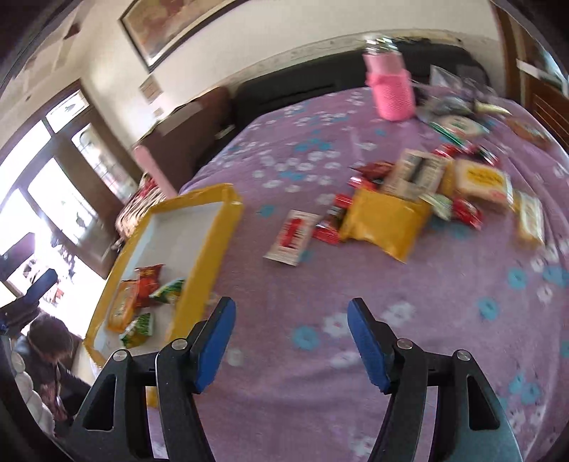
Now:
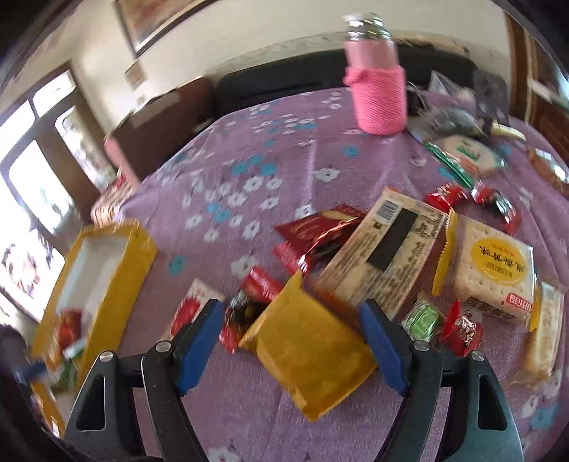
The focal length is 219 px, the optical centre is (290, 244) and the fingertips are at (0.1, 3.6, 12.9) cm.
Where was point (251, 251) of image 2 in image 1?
[328, 191]
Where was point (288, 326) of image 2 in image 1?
[375, 205]
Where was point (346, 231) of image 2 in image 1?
[389, 170]
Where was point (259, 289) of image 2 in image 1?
[346, 203]
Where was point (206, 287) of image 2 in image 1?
[302, 212]
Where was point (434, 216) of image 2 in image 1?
[441, 160]
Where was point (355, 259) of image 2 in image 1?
[399, 180]
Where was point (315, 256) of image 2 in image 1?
[376, 183]
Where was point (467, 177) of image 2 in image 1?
[460, 141]
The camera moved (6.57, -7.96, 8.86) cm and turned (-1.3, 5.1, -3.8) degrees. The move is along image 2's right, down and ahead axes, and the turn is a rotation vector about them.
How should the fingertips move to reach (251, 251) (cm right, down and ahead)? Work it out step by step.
In image 1: (328, 191)
Lens distortion: small
Without the rotation = (328, 191) rotated by (1.3, -5.1, 3.8) degrees = (312, 188)
Shift in y = 188 - 251 = -63 px
Pixels from centre = 188 - 244 = -56 px
Depth = (focal length * move down - pixels from centre * move ahead) / shift = (219 * (-7.96) - (-56) * 8.86) / (-63) = (-1743.24 - (-496.16)) / (-63) = -1247.08 / (-63) = 19.8 cm
Right of the camera = (x - centre x) * depth / focal length = (251 - 290) * 19.8 / 219 = -3.5 cm
Down from the camera = (y - centre y) * depth / focal length = (251 - 244) * 19.8 / 219 = 0.6 cm
From the fingertips = (right, down, depth) - fingertips = (-3.5, 0.6, 19.8) - (0.1, 3.6, 12.9) = (-3.6, -3.0, 6.9) cm
Between the fingers? no
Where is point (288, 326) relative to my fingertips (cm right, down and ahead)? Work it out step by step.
In image 1: (375, 205)
Lens distortion: small
Without the rotation = (375, 205) rotated by (1.3, -5.1, 3.8) degrees = (356, 206)
Shift in y = 206 - 326 = -120 px
Pixels from centre = 206 - 244 = -38 px
Depth = (focal length * move down - pixels from centre * move ahead) / shift = (219 * (-7.96) - (-38) * 8.86) / (-120) = (-1743.24 - (-336.68)) / (-120) = -1406.56 / (-120) = 11.7 cm
Right of the camera ≈ -0.1 cm
Down from the camera ≈ 4.6 cm
From the fingertips = (right, down, depth) - fingertips = (-0.1, 4.6, 11.7) - (0.1, 3.6, 12.9) = (-0.2, 1.0, -1.2) cm
Between the fingers? yes
